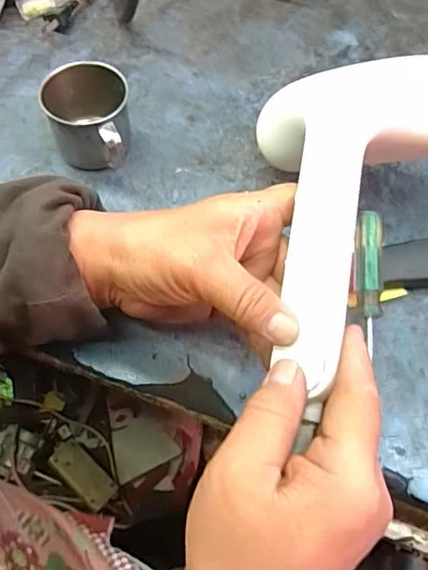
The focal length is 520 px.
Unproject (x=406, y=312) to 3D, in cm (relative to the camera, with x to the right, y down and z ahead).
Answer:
(14.0, 1.7, 39.0)

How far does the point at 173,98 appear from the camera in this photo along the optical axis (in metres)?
0.481

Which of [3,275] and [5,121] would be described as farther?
[5,121]

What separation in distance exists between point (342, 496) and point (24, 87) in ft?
1.454

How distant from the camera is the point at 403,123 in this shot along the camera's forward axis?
0.326 meters

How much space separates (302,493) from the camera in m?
0.225

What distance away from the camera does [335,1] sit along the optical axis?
555 mm

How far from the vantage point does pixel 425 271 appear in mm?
384

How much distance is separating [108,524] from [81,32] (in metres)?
0.468

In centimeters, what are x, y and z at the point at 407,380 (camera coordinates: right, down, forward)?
(13.1, 6.2, 36.8)

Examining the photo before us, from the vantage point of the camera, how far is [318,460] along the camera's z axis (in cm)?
23.4

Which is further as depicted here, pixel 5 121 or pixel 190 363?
pixel 5 121

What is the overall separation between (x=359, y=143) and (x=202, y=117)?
7.54 inches

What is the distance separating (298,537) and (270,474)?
0.025 metres

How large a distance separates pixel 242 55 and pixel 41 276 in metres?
0.342

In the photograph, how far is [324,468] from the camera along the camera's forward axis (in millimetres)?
231

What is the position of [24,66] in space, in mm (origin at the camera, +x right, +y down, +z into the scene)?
(-188, -219, 494)

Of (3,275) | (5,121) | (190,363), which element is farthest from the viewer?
(5,121)

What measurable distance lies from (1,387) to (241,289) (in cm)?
101.5

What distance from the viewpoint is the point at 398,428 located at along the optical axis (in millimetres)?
351

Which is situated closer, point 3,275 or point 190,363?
point 3,275

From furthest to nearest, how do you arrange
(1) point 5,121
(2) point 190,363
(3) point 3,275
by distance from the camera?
1. (1) point 5,121
2. (2) point 190,363
3. (3) point 3,275

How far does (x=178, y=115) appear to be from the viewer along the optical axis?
1.543 feet
